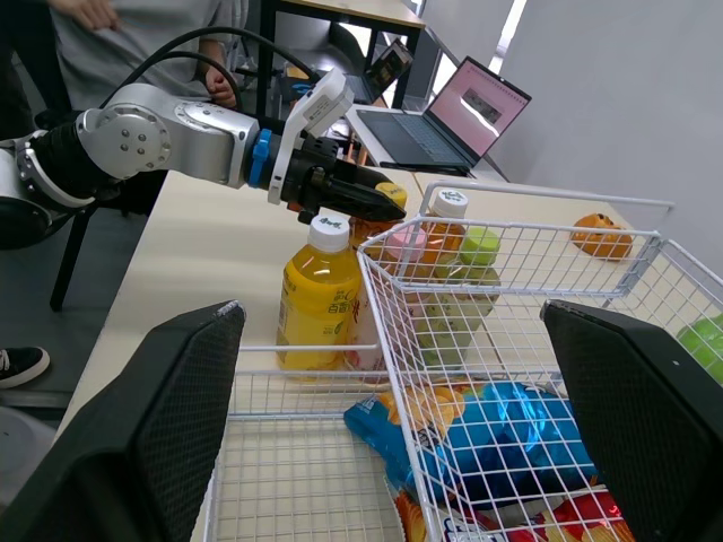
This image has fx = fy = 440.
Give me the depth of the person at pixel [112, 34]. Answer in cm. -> 89.9 cm
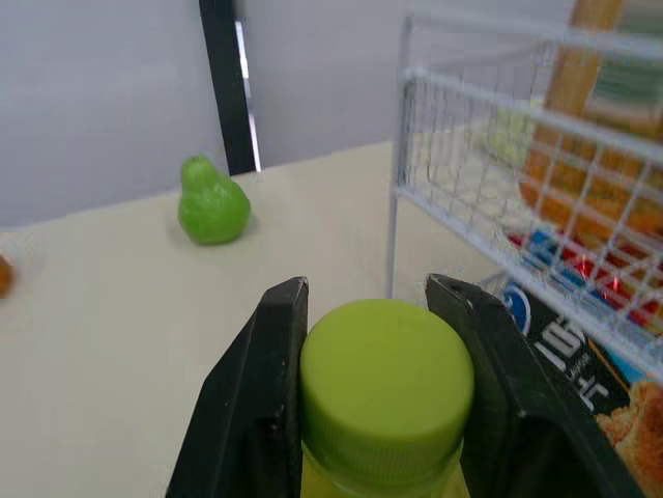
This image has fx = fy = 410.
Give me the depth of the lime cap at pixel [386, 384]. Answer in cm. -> 6.6 cm
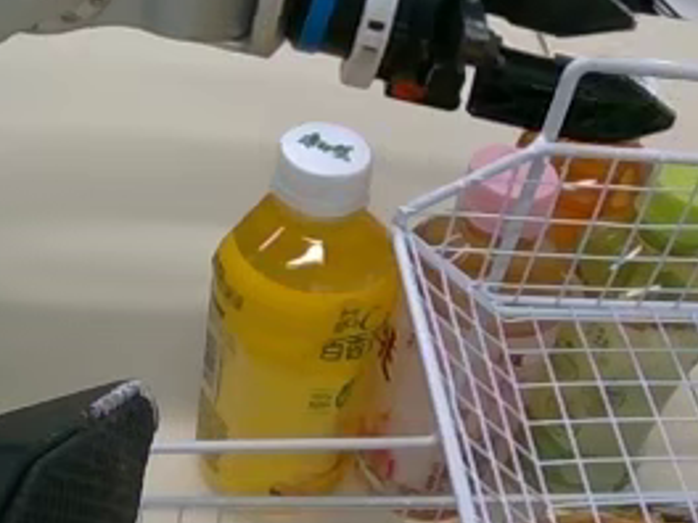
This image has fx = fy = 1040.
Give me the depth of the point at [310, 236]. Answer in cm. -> 31.0 cm
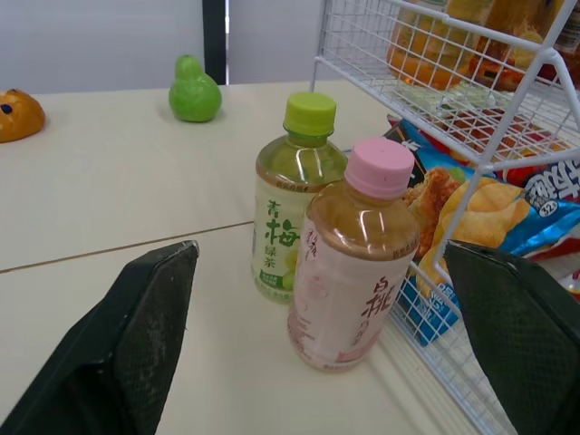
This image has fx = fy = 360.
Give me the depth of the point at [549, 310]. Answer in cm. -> 6.3 cm
